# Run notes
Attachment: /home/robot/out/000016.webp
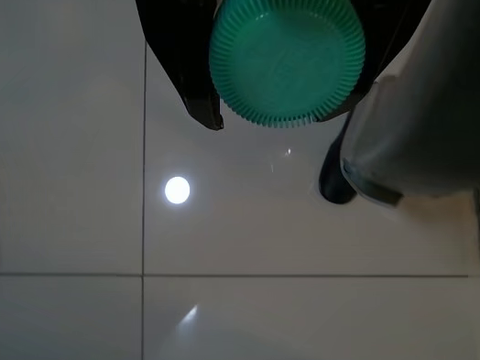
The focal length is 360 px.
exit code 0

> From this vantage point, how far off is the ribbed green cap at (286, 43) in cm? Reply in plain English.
It's 6.8 cm away.
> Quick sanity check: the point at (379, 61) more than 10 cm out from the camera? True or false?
False
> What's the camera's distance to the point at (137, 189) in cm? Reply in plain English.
58.6 cm, roughly.
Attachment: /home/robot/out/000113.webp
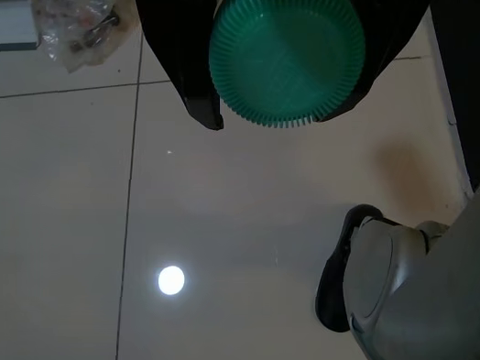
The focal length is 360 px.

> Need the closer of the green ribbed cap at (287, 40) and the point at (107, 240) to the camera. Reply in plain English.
That would be the green ribbed cap at (287, 40).
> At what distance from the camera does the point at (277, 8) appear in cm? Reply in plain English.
6.4 cm, roughly.
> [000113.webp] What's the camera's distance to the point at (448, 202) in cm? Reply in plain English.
Its depth is about 50.4 cm.
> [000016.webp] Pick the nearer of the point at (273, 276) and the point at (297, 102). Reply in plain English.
The point at (297, 102) is in front.
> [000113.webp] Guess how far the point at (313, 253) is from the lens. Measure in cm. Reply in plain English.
Around 51.9 cm.
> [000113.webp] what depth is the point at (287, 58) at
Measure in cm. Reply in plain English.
Roughly 6.9 cm.
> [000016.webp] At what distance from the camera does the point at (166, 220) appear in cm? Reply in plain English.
Somewhere near 57.5 cm.
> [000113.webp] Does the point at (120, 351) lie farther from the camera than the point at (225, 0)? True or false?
True
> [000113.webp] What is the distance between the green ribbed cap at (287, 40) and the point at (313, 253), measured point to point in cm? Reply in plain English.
About 48.0 cm.
